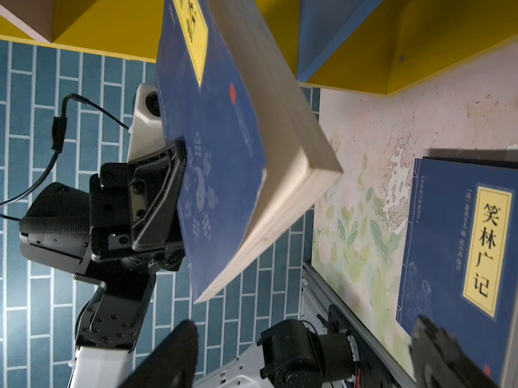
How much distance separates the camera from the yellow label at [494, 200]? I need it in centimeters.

21.0

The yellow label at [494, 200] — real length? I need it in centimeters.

9.1

